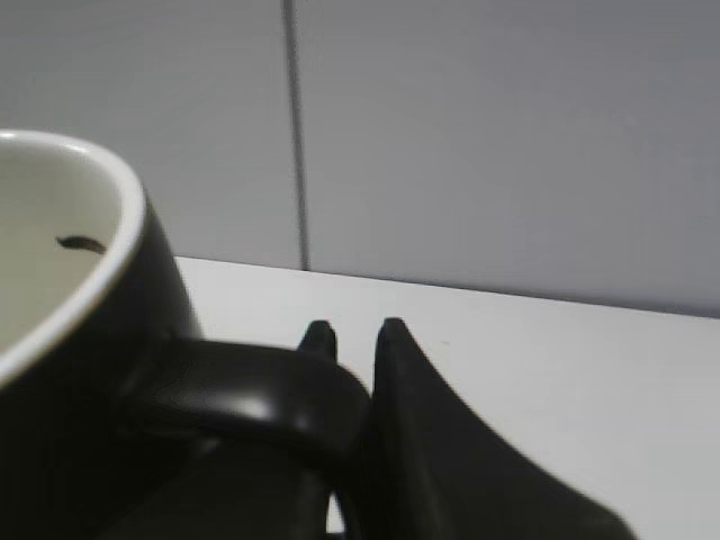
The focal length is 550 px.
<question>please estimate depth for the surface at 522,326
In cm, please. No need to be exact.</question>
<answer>Estimated at 33 centimetres.</answer>
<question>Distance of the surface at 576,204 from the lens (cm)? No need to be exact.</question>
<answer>Around 33 centimetres.</answer>
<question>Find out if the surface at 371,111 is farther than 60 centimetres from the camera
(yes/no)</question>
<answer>no</answer>
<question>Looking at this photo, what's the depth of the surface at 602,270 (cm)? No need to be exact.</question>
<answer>35 centimetres from the camera.</answer>
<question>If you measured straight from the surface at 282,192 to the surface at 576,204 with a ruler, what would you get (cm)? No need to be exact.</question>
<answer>Approximately 18 centimetres.</answer>
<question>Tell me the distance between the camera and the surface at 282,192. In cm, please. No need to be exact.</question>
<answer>Depth: 35 centimetres.</answer>
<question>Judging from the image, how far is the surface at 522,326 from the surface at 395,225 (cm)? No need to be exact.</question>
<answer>About 10 centimetres.</answer>
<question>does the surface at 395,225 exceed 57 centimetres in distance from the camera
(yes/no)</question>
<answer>no</answer>
